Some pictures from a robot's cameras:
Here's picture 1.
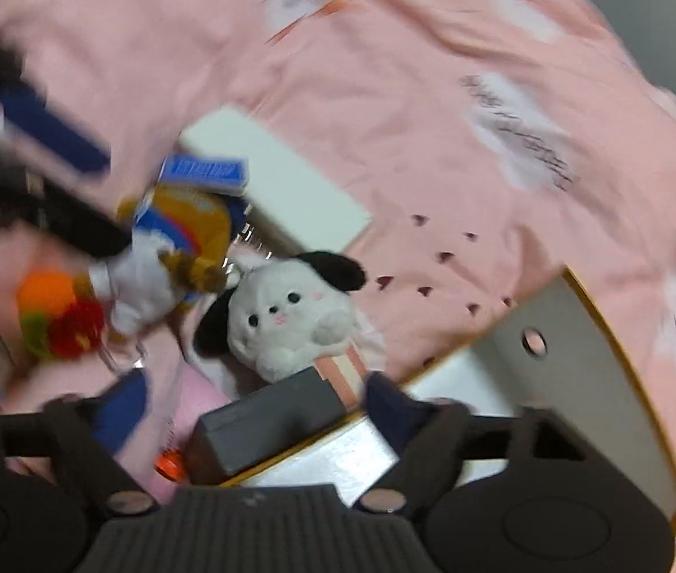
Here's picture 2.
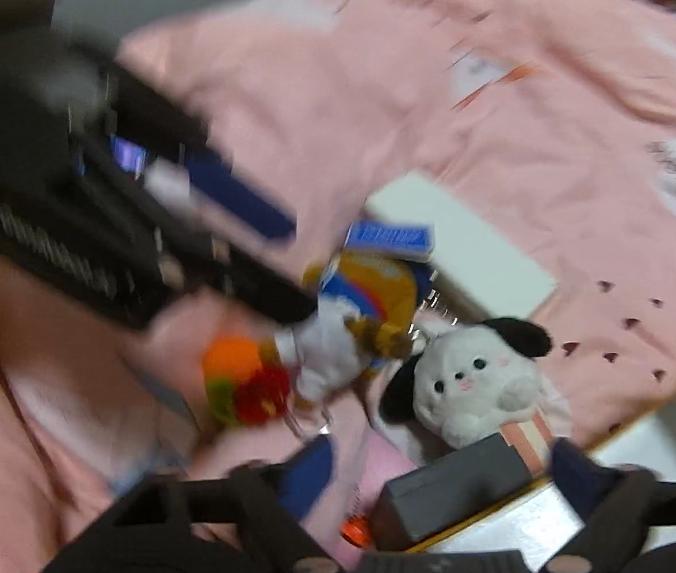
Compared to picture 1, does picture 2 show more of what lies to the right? No
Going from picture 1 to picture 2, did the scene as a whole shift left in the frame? No
